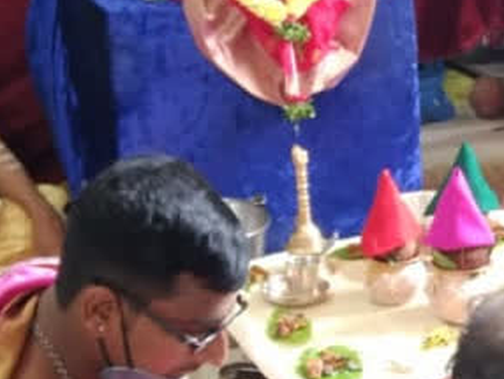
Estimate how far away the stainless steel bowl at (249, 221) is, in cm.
414.1
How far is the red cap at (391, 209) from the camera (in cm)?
337.9
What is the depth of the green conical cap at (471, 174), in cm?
359.4
